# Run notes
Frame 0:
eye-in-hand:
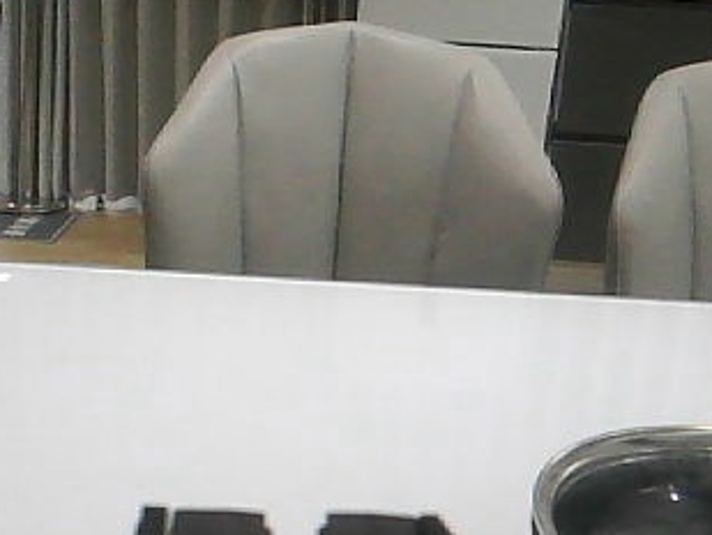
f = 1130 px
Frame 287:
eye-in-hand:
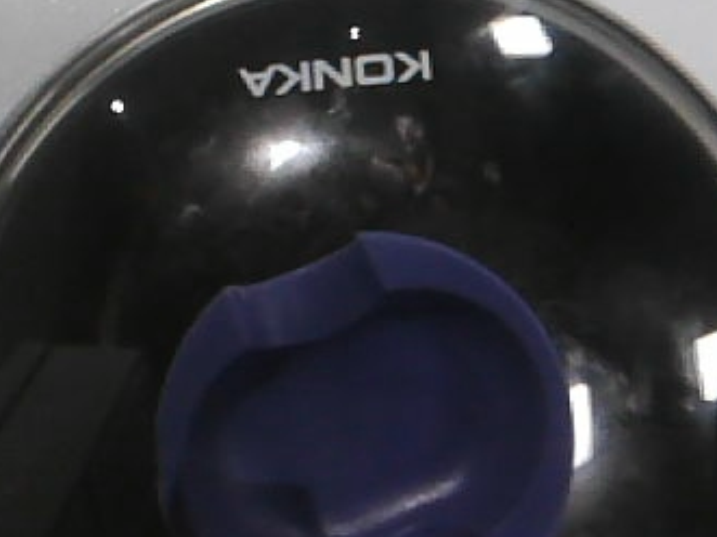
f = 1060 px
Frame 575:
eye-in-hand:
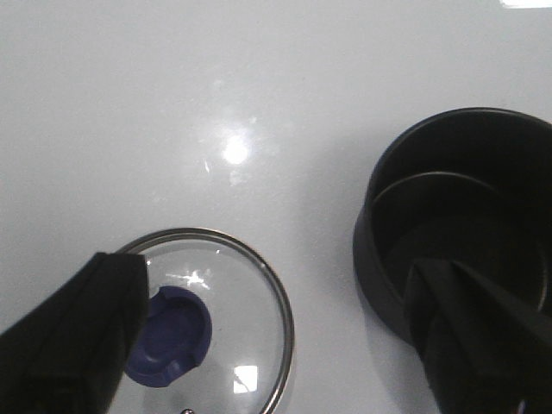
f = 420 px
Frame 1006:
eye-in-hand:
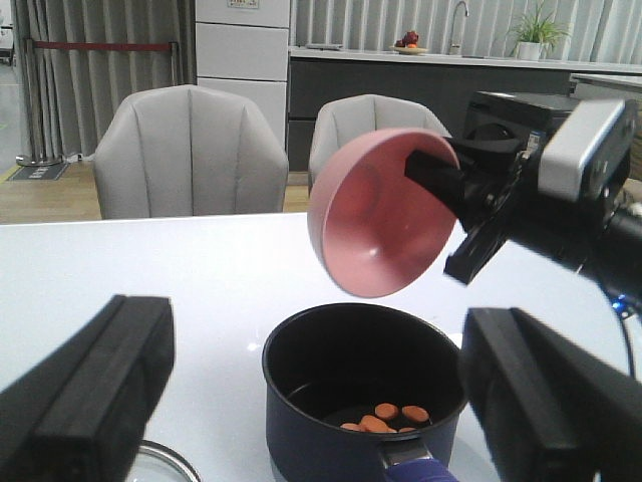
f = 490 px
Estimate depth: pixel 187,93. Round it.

Roughly 4 ft.

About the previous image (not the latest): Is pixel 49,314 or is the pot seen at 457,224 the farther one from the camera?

It would be the pot seen at 457,224.

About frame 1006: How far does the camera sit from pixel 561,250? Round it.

Estimated at 1 ft.

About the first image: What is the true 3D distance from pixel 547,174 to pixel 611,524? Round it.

It's about 3 ft.

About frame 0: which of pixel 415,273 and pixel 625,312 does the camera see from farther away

Pixel 415,273, it's more distant.

